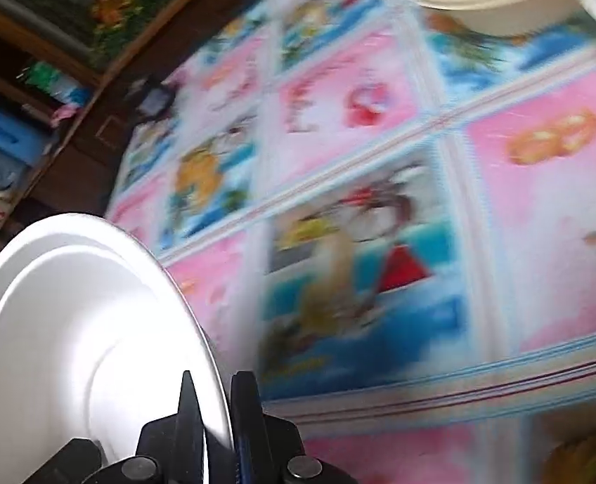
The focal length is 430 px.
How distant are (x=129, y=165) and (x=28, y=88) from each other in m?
1.161

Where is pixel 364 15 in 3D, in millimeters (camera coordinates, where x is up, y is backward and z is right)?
(200, -347, 67)

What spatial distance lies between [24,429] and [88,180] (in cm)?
154.9

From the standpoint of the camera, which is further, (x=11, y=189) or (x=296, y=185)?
(x=11, y=189)

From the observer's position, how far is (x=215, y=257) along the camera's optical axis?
319 millimetres

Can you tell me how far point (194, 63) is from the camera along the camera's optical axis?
1.949ft

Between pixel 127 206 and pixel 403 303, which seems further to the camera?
pixel 127 206

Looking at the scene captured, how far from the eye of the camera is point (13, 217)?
1.842m

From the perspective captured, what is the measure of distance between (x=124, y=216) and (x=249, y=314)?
0.299m

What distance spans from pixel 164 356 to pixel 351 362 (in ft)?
0.295

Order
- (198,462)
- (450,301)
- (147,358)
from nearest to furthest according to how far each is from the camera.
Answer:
(198,462)
(147,358)
(450,301)

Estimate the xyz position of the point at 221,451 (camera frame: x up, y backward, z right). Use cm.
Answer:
(-4.9, -9.3, -1.7)

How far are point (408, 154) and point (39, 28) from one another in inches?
58.53

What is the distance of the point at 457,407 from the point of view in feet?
0.517

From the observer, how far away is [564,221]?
0.162 meters

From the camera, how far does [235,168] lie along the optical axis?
361 mm

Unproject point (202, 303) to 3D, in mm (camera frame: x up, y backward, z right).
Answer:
(-44, -303, -68)

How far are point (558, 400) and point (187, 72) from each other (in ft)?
2.010

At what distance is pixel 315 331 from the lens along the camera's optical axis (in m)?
0.225

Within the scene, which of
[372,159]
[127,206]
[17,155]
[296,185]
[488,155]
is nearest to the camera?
[488,155]

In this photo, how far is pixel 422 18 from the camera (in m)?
0.290

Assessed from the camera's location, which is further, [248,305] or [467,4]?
[248,305]

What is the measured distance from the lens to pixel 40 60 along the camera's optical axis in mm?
1215
